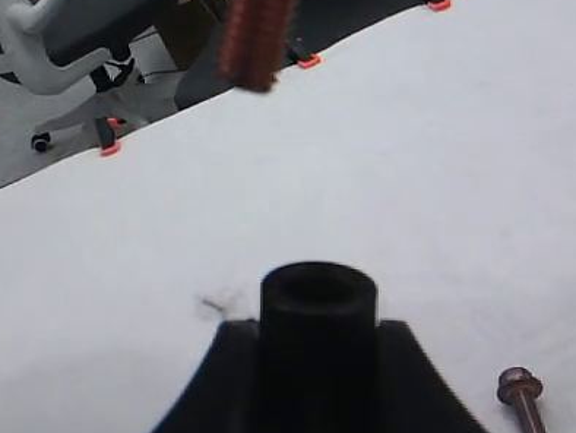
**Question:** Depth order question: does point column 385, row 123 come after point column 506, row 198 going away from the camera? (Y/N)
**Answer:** Y.

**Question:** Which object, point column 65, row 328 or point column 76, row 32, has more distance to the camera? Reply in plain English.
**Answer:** Point column 76, row 32 is further.

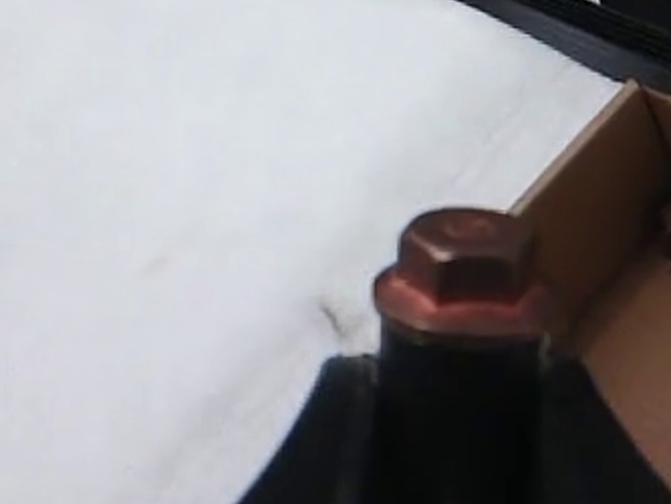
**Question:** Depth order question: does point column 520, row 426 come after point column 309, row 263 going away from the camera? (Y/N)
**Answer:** N.

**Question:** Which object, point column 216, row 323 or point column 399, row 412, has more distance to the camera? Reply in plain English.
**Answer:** Point column 216, row 323 is further.

